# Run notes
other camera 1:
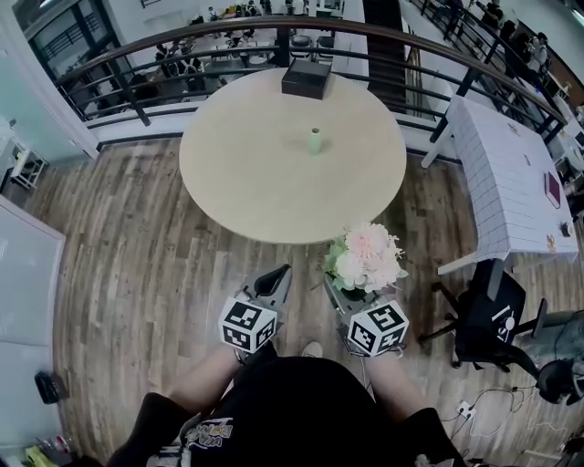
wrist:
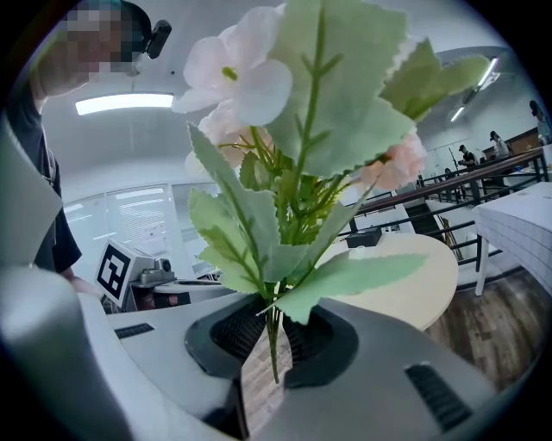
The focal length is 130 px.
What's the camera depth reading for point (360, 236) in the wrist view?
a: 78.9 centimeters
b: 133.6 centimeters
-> a
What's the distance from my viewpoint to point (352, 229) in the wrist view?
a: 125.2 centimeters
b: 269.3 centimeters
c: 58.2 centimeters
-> a
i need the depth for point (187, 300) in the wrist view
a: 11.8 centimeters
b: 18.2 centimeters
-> a
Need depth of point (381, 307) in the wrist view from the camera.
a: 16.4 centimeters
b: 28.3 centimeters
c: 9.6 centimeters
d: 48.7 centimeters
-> b
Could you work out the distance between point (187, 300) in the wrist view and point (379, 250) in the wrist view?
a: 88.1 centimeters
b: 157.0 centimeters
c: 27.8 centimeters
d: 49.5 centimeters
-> a
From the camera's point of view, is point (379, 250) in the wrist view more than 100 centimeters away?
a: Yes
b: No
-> b
